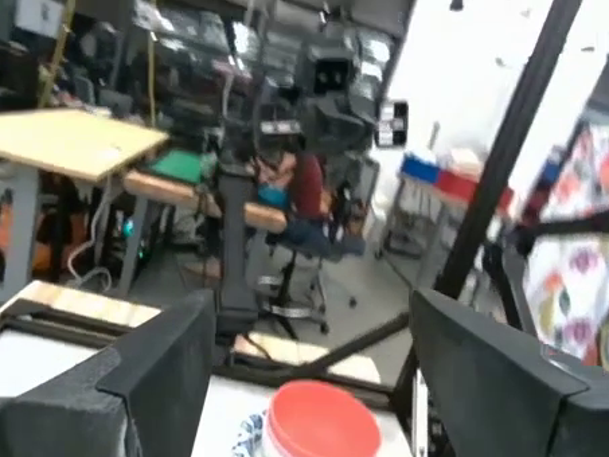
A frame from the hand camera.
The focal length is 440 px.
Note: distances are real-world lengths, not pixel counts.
> If I drew a straight line from the spot at pixel 327,336 to the spot at pixel 147,200, how long would it be?
137 cm.
> How far away does the spot at pixel 112,151 sit from the point where this was shot?
212 cm.
> quick q: the spot at pixel 191,11 under 660 cm from the cam?
Yes.
> Which one is more distant from the lens: the spot at pixel 151,265 or the spot at pixel 147,200?
The spot at pixel 151,265.
> Can you see whether the spot at pixel 436,106 or the spot at pixel 328,452 is farther from the camera?
The spot at pixel 436,106.
